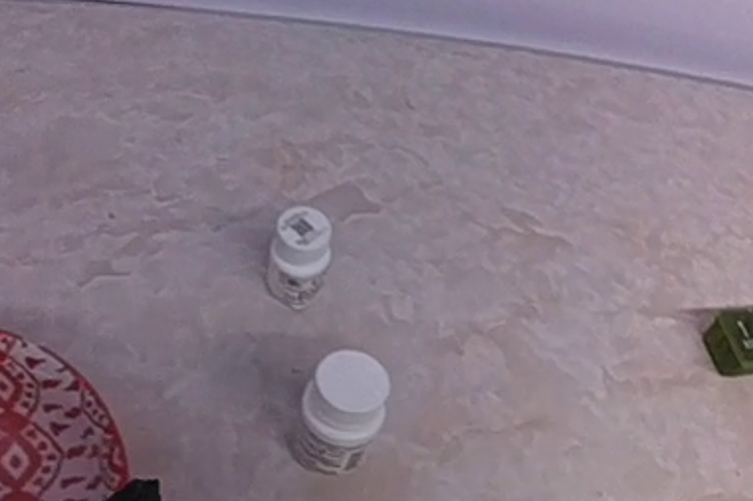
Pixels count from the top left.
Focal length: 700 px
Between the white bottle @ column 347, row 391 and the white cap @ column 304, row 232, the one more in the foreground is the white bottle.
